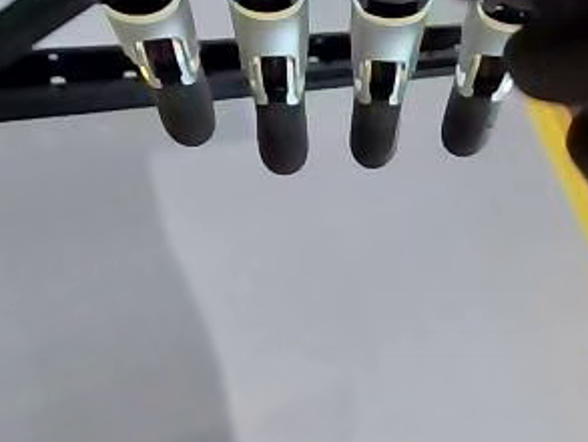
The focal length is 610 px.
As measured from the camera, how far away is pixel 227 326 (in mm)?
654

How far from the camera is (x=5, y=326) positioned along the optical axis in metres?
0.61

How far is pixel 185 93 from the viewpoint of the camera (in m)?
0.18

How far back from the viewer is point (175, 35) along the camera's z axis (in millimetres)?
164

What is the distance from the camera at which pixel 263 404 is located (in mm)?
622

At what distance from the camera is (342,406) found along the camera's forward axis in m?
0.64

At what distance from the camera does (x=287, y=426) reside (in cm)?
61.7

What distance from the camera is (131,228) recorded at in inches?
26.89
